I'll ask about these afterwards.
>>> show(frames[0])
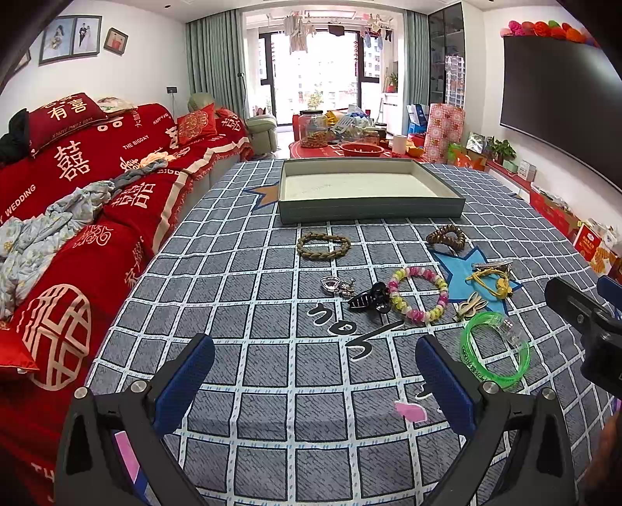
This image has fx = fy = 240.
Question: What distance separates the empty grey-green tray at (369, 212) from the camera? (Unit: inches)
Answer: Approximately 12.7 inches

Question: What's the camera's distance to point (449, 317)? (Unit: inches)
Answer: Approximately 7.7 inches

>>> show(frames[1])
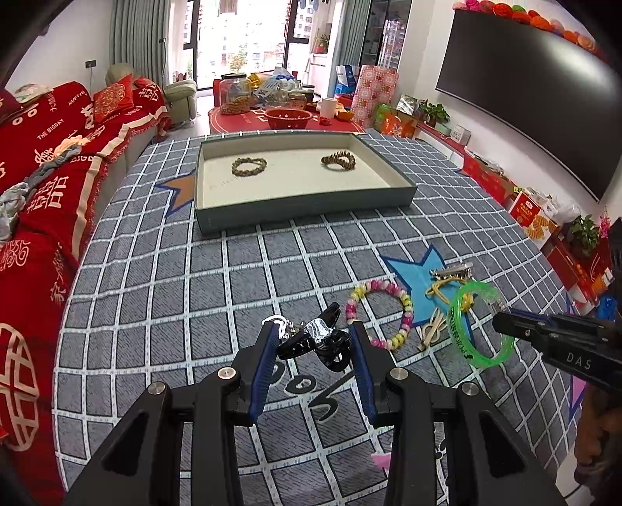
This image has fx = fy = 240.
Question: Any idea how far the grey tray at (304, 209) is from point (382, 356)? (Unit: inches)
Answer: Approximately 8.4 inches

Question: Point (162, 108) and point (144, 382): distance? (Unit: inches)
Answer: Approximately 90.3 inches

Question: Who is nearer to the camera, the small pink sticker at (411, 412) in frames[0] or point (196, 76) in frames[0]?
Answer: The small pink sticker at (411, 412) in frames[0]

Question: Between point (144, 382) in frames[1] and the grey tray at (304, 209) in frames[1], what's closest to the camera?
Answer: Point (144, 382) in frames[1]

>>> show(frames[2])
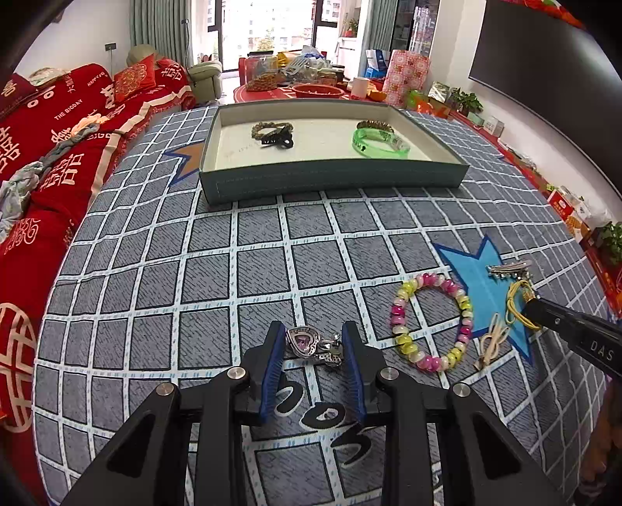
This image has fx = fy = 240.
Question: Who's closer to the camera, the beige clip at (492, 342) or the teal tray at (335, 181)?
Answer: The beige clip

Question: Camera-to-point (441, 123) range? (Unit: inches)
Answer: Approximately 17.2 inches

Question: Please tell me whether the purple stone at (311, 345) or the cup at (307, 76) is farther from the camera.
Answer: The cup

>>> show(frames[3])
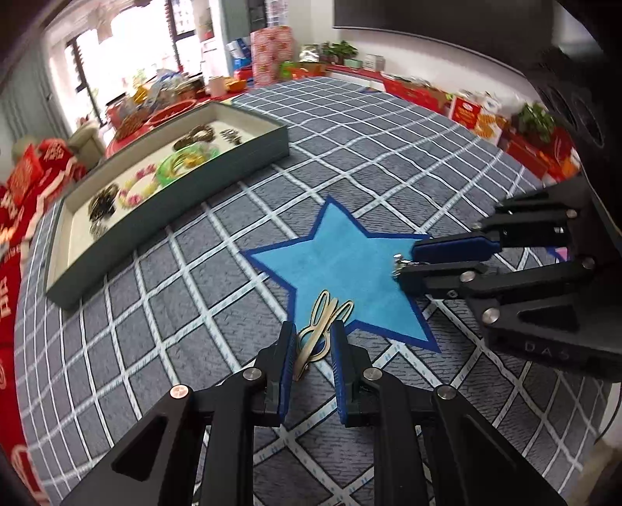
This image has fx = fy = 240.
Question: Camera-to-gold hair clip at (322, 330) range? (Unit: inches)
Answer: Approximately 5.2 inches

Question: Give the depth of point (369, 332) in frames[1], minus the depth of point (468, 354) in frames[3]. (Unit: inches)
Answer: 3.0 inches

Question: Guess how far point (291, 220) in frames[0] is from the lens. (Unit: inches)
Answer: Approximately 12.7 inches

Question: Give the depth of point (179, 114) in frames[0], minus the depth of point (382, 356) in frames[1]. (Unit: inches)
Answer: 83.7 inches

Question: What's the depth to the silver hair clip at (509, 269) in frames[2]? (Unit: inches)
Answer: Approximately 6.7 inches

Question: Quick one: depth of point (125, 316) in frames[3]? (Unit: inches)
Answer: Approximately 5.4 inches

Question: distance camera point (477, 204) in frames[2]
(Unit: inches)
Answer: Approximately 9.4 inches

